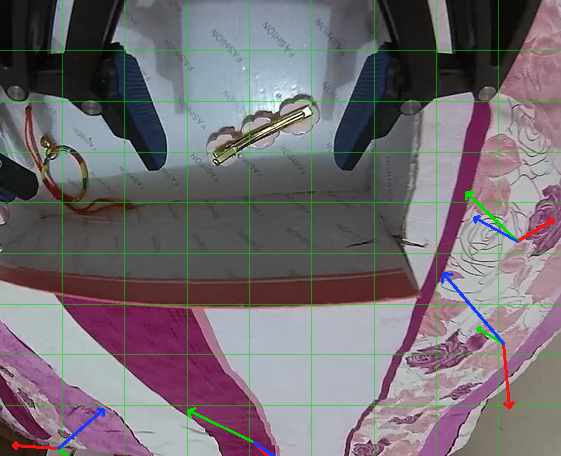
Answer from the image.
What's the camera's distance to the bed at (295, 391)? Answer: 359 millimeters
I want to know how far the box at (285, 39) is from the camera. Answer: 119 millimeters
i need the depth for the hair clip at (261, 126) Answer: 143 millimeters
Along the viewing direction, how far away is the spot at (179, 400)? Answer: 422 millimeters
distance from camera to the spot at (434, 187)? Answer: 163 millimeters
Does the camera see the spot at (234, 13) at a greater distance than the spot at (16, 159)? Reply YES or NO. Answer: NO
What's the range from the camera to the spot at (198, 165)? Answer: 162 millimeters
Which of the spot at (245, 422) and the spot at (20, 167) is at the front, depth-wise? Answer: The spot at (20, 167)
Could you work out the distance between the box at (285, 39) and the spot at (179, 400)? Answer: 539 millimeters
